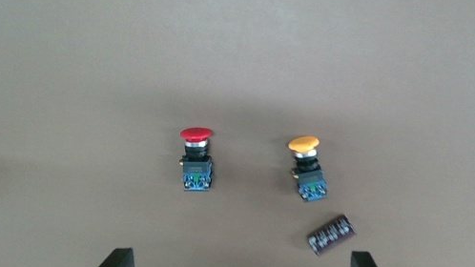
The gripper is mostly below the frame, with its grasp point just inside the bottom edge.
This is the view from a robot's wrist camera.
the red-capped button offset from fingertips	8 cm left; 1 cm up; 31 cm forward
